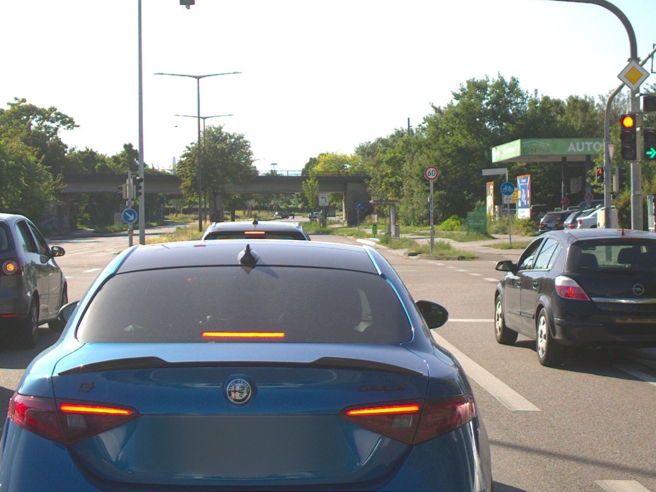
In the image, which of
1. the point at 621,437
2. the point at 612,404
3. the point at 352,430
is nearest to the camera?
the point at 352,430

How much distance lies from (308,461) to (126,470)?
0.60 meters

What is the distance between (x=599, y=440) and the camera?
995cm

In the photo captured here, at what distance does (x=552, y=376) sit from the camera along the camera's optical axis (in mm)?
13900

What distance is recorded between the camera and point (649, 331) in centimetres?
1399

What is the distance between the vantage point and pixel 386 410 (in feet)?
15.2

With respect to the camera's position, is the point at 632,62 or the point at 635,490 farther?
the point at 632,62

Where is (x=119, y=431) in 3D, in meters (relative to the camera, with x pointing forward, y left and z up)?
(4.65, 0.69, -0.61)

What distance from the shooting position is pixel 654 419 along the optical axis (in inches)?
434

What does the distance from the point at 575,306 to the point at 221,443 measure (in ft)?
32.8

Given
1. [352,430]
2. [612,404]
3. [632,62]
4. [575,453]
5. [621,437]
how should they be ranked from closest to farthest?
[352,430] → [575,453] → [621,437] → [612,404] → [632,62]

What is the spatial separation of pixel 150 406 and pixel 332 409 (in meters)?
0.59

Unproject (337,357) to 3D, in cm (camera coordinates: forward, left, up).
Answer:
(489, -3, -39)

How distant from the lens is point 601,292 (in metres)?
14.2

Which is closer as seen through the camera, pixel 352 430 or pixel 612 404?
pixel 352 430

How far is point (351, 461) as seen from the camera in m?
4.64

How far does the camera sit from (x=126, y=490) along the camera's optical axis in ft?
15.1

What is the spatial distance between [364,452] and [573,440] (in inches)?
219

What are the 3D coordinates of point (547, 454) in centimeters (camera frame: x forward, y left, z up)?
(923, -144, -136)

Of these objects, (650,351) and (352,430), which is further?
(650,351)

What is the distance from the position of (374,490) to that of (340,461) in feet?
0.47

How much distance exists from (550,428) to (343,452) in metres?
5.98

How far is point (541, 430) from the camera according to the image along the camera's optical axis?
10.3 meters
